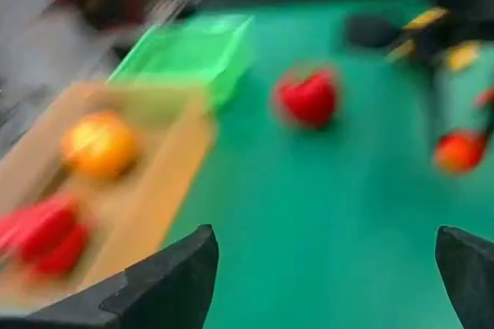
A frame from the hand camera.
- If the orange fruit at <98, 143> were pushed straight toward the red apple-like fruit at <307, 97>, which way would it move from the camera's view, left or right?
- right
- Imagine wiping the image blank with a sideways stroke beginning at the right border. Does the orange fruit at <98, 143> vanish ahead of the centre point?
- no
